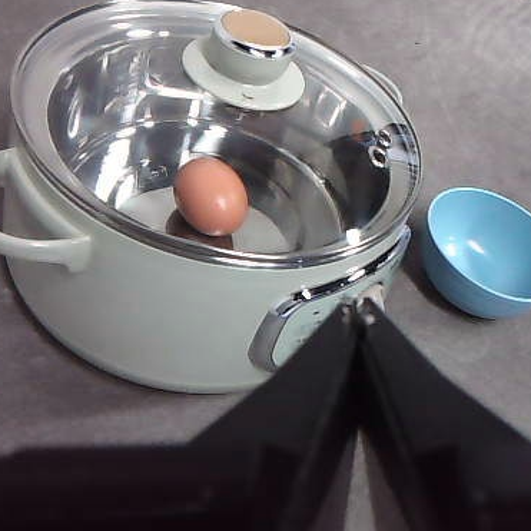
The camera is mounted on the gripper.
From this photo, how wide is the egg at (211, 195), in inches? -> 1.7
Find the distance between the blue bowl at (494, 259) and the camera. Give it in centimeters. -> 54.8
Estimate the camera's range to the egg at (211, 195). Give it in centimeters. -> 41.3
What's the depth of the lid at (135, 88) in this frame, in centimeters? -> 43.4
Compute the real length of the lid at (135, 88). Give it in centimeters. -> 23.9
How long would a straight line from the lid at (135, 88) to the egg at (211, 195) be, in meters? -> 0.093
